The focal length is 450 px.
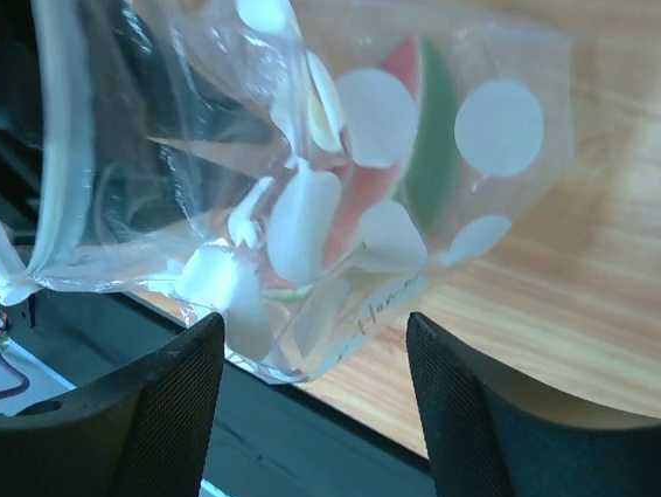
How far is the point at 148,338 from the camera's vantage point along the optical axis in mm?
337

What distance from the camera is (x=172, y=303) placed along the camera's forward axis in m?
0.315

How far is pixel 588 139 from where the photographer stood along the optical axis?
168 mm

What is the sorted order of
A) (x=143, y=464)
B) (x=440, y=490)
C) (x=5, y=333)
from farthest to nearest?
(x=5, y=333), (x=440, y=490), (x=143, y=464)

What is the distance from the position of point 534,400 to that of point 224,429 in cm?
28.7

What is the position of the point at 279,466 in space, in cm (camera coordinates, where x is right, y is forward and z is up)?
(-3.4, 30.0, -14.7)

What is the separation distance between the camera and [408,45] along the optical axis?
18.3cm

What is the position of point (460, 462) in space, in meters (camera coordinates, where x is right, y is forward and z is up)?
(0.027, 0.092, -0.044)

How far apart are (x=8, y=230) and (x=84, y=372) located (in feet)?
0.950

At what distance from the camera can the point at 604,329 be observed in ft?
0.601

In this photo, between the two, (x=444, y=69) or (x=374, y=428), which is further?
(x=374, y=428)

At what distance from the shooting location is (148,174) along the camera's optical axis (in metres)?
0.156

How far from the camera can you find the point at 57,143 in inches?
4.61

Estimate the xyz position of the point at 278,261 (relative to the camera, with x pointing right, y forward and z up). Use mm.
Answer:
(-17, 145, -4)

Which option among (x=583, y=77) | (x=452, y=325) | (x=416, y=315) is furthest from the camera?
(x=452, y=325)

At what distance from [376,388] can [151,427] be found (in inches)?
7.24

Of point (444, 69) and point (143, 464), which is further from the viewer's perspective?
point (444, 69)

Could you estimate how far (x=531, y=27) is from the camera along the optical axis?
16.7cm

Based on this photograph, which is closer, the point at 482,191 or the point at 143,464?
the point at 143,464

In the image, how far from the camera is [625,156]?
0.539 feet

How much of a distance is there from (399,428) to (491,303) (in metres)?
0.094

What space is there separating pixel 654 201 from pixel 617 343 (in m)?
0.058

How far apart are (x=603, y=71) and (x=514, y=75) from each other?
0.095ft
